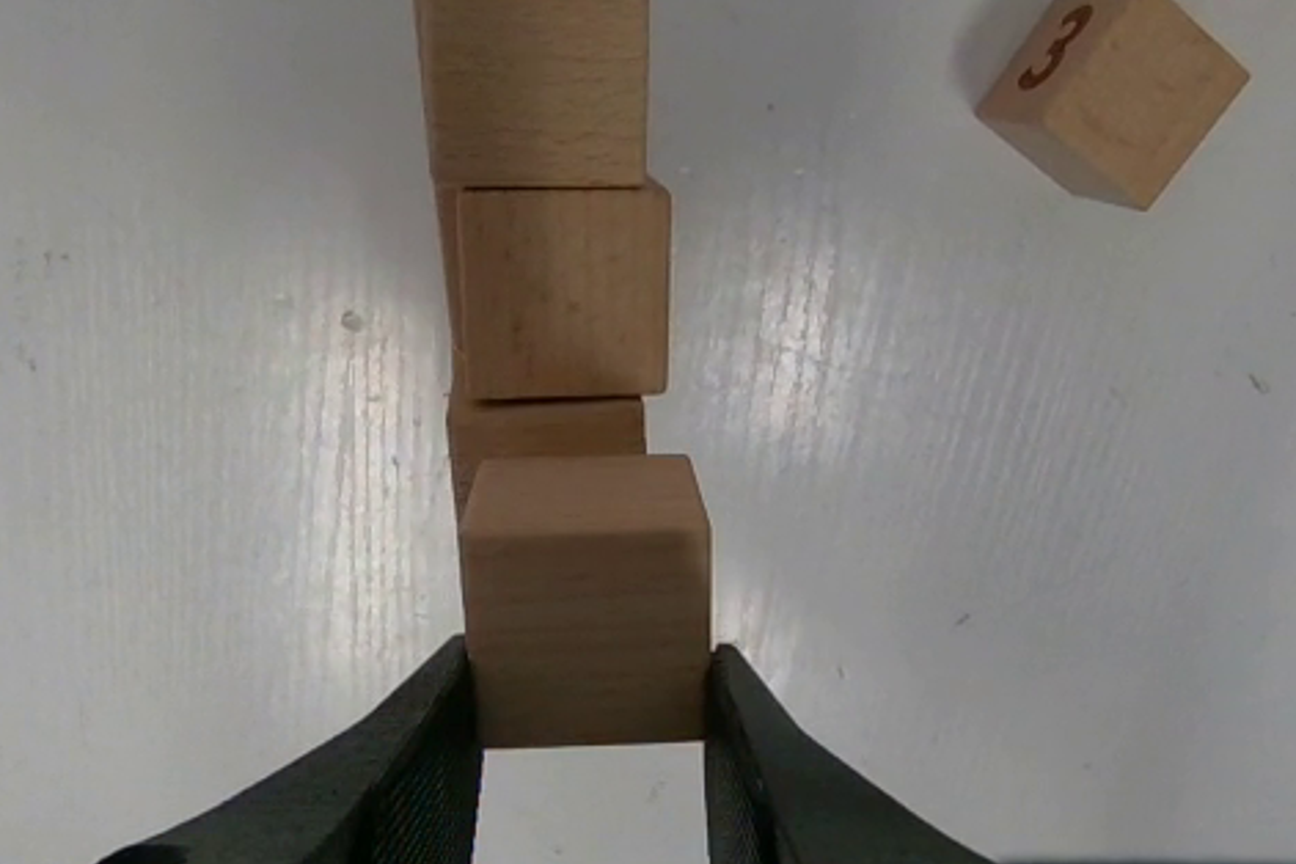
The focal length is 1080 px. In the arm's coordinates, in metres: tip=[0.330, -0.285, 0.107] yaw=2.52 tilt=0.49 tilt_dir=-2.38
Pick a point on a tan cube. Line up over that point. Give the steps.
Tan cube: at (606, 427)
Where the gripper would land: (594, 660)
Error right in the image: about 0.004 m
Error up in the image: about 0.026 m
Image right, in the arm's axes = (cos(yaw), sin(yaw)) = (cos(2.52), sin(2.52)) = (-0.813, 0.582)
Image up, in the arm's axes = (-sin(yaw), cos(yaw)) = (-0.582, -0.813)
Move = error right * image right + error up * image up = 0.004 * (-0.813, 0.582) + 0.026 * (-0.582, -0.813) = (-0.018, -0.019) m
Target = tip + move = (0.330, -0.285) + (-0.018, -0.019) = (0.312, -0.304) m
Length of the move = sqrt((-0.018)^2 + (-0.019)^2) = 0.026 m
Lined up before the move (within 0.02 m)? 0.026 >= 0.02, so no
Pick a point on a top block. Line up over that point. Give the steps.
Top block: at (535, 31)
Where the gripper would land: (594, 660)
Error right in the image: about -0.005 m
Error up in the image: about 0.080 m
Image right, in the arm's axes = (cos(yaw), sin(yaw)) = (cos(2.52), sin(2.52)) = (-0.813, 0.582)
Image up, in the arm's axes = (-sin(yaw), cos(yaw)) = (-0.582, -0.813)
Move = error right * image right + error up * image up = -0.005 * (-0.813, 0.582) + 0.080 * (-0.582, -0.813) = (-0.042, -0.068) m
Target = tip + move = (0.330, -0.285) + (-0.042, -0.068) = (0.288, -0.353) m
Length of the move = sqrt((-0.042)^2 + (-0.068)^2) = 0.080 m
Lined up before the move (within 0.02 m)? 0.080 >= 0.02, so no
